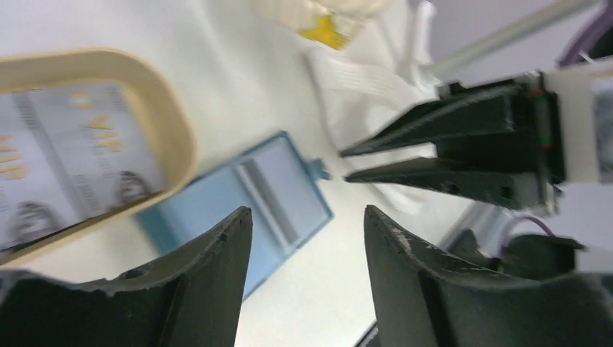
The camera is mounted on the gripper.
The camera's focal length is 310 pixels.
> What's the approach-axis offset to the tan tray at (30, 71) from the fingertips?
Still 3 in.
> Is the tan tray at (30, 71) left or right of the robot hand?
Left, judging by the image.
